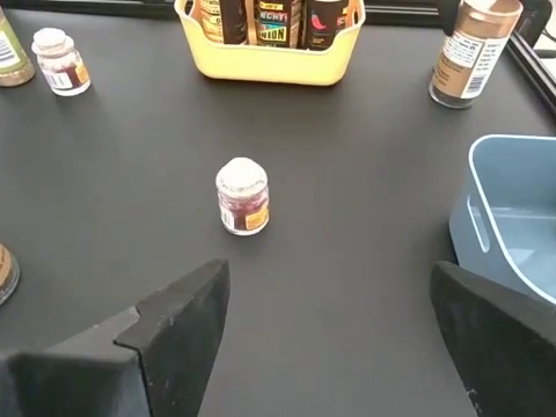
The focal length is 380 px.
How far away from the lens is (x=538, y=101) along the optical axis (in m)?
0.449

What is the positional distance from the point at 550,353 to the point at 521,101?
0.490m

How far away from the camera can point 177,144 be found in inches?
15.14

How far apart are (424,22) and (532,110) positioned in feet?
0.720

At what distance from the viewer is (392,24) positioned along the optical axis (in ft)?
1.814

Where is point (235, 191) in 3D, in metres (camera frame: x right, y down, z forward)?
(-0.031, -0.012, 0.279)

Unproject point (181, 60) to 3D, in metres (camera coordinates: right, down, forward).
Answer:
(-0.121, -0.185, 0.476)

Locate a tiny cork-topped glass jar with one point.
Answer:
[241,196]

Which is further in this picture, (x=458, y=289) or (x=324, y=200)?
(x=324, y=200)

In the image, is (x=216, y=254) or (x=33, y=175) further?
(x=33, y=175)

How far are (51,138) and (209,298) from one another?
37.6 centimetres

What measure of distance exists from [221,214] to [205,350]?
0.229m

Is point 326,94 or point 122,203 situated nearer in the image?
point 122,203

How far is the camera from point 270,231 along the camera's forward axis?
0.321m

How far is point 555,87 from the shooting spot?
0.445 m

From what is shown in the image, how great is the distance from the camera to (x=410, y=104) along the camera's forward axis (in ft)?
1.426

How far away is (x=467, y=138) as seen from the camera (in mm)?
401

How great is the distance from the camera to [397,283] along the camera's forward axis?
29.2 cm
